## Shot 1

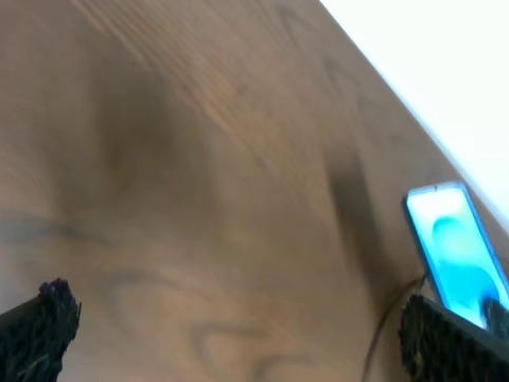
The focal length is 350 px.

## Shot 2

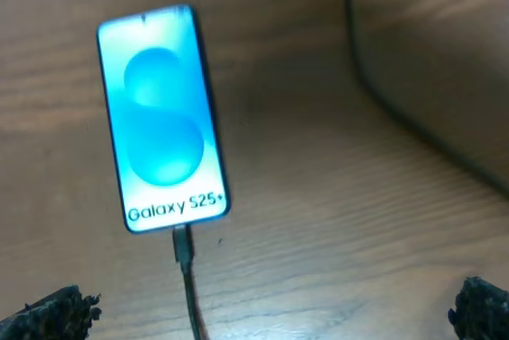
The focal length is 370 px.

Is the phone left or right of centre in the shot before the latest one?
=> Right
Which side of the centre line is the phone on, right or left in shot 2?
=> Left
